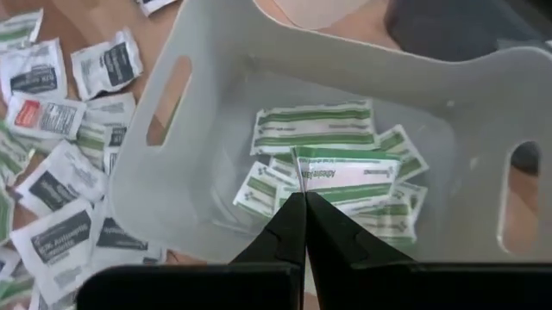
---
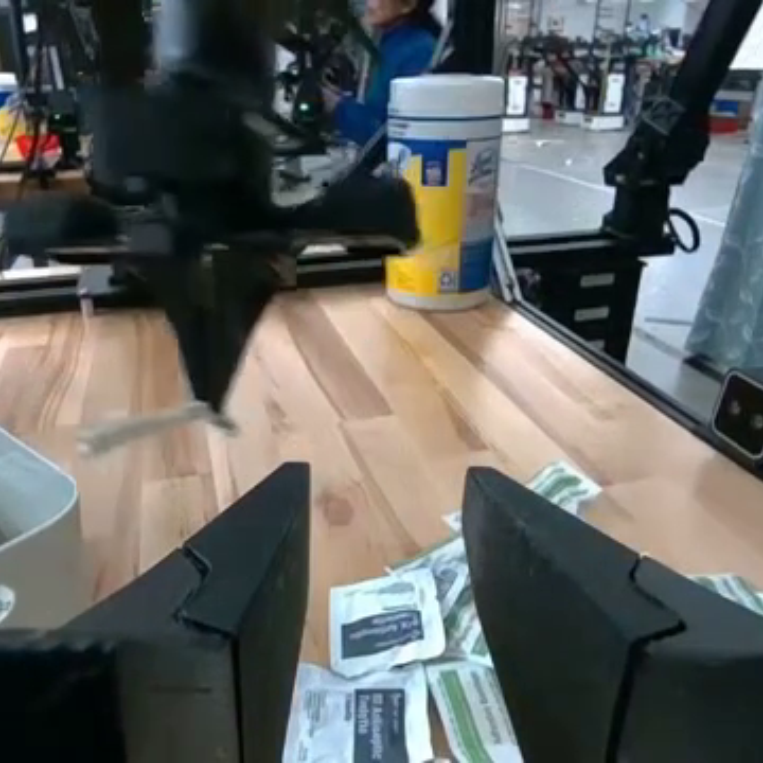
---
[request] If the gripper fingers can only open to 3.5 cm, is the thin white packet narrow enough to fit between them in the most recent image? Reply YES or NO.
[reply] NO
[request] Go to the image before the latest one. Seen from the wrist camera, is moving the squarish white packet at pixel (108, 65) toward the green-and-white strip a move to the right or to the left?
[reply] right
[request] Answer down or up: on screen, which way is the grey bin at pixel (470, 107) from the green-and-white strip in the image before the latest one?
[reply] up
